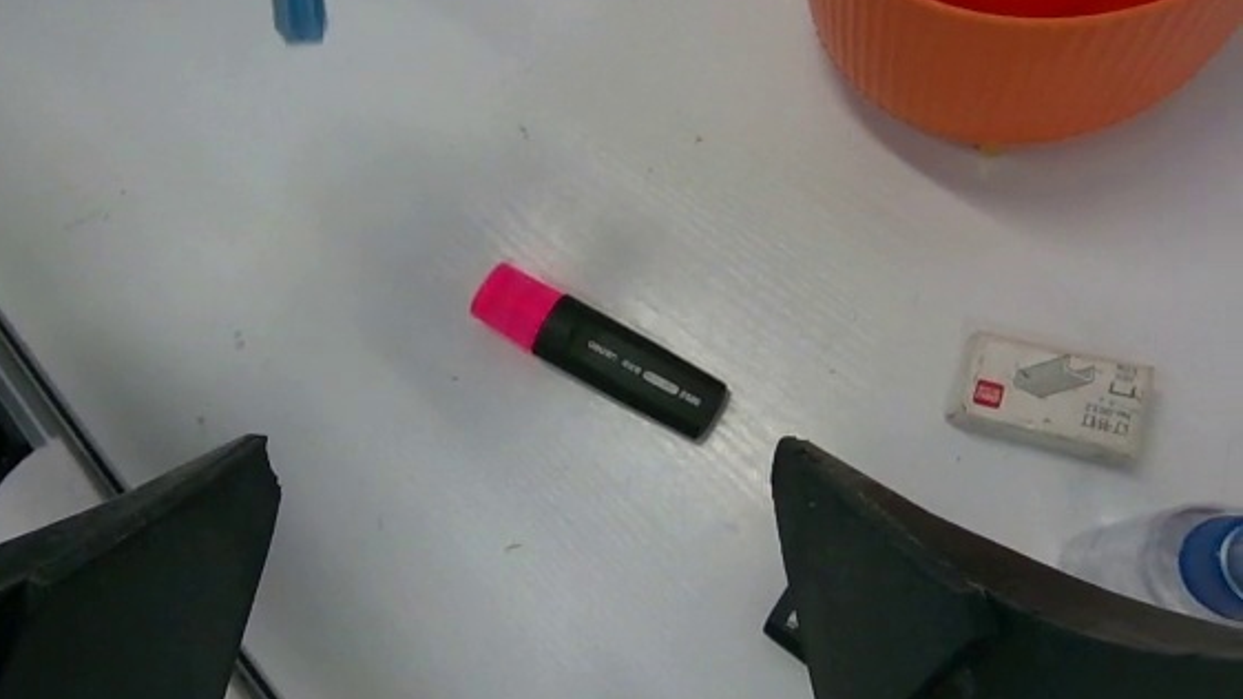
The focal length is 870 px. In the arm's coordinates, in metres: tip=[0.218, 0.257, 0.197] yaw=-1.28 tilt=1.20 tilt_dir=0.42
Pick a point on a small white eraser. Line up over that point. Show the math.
Small white eraser: at (1078, 403)
Going straight down, the gripper lands at: (695, 548)
Offset right in the image ~ 0.126 m
Offset up in the image ~ 0.041 m
Image right, in the arm's axes = (cos(yaw), sin(yaw)) = (cos(-1.28), sin(-1.28)) = (0.287, -0.958)
Image up, in the arm's axes = (-sin(yaw), cos(yaw)) = (0.958, 0.287)
Move = offset right * image right + offset up * image up = 0.126 * (0.287, -0.958) + 0.041 * (0.958, 0.287) = (0.075, -0.109) m
Goal = tip + move = (0.218, 0.257) + (0.075, -0.109) = (0.293, 0.148) m
Length of the move = sqrt(0.075**2 + (-0.109)**2) = 0.132 m
Lined up already (within 0.02 m)? 0.132 >= 0.02, so no
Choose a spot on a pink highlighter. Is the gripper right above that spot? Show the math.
Pink highlighter: at (547, 321)
Going straight down, the gripper lands at: (695, 548)
Offset right in the image ~ -0.050 m
Offset up in the image ~ 0.085 m
Image right, in the arm's axes = (cos(yaw), sin(yaw)) = (cos(-1.28), sin(-1.28)) = (0.287, -0.958)
Image up, in the arm's axes = (-sin(yaw), cos(yaw)) = (0.958, 0.287)
Move = offset right * image right + offset up * image up = -0.050 * (0.287, -0.958) + 0.085 * (0.958, 0.287) = (0.067, 0.072) m
Goal = tip + move = (0.218, 0.257) + (0.067, 0.072) = (0.285, 0.329) m
Length of the move = sqrt(0.067**2 + 0.072**2) = 0.098 m
Lined up (within 0.02 m)? 0.098 >= 0.02, so no
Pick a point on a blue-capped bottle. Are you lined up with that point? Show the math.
Blue-capped bottle: at (1177, 558)
Going straight down, the gripper lands at: (695, 548)
Offset right in the image ~ 0.123 m
Offset up in the image ~ -0.012 m
Image right, in the arm's axes = (cos(yaw), sin(yaw)) = (cos(-1.28), sin(-1.28)) = (0.287, -0.958)
Image up, in the arm's axes = (-sin(yaw), cos(yaw)) = (0.958, 0.287)
Move = offset right * image right + offset up * image up = 0.123 * (0.287, -0.958) + (-0.012) * (0.958, 0.287) = (0.024, -0.121) m
Goal = tip + move = (0.218, 0.257) + (0.024, -0.121) = (0.242, 0.136) m
Length of the move = sqrt(0.024**2 + (-0.121)**2) = 0.123 m
Lined up (within 0.02 m)? 0.123 >= 0.02, so no
